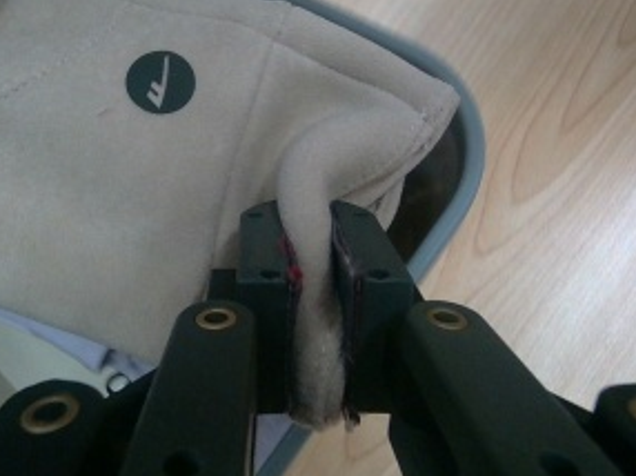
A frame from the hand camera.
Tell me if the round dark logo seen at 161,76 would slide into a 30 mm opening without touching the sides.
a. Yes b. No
a.
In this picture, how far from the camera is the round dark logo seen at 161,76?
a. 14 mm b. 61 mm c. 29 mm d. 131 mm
d.
